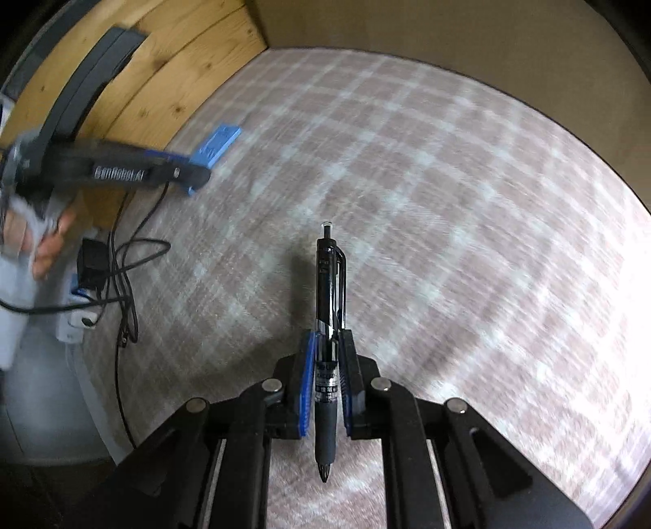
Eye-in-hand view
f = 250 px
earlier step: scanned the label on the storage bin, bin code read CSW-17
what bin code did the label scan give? CSW-17
What's the camera depth reading for the black click pen at (328, 309), in centimeters? Round it. 13
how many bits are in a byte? eight bits
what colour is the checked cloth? greyish brown and white
Identify whichever of point (494, 257) and point (143, 273) lies farther from the camera. point (143, 273)
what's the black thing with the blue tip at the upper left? it's another gripper, with someone's hand by its handle.
What's the camera depth reading for point (492, 281), in centimeters? Round it. 15
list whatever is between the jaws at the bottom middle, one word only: pen
Give me the depth of point (403, 307). [centimeters] Round it. 16
